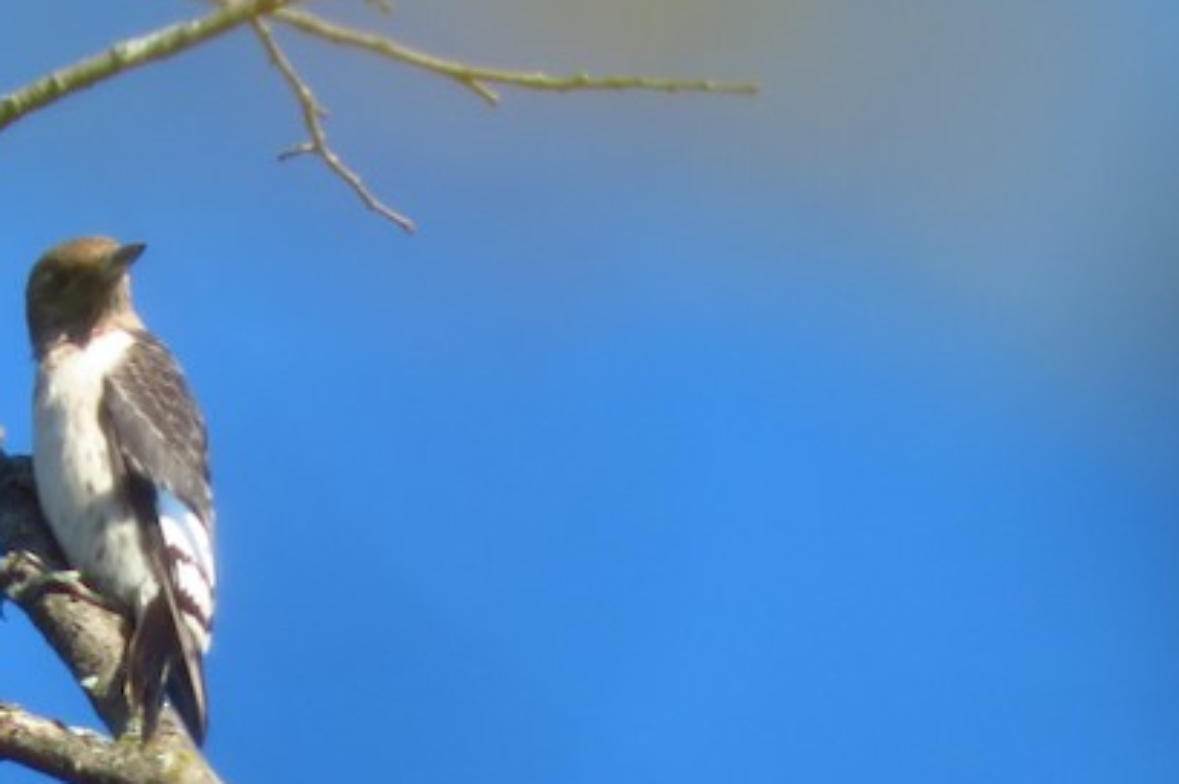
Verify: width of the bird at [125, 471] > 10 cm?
Nope.

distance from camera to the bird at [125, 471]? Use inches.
83.1 in.

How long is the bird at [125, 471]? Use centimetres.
24.1 cm.

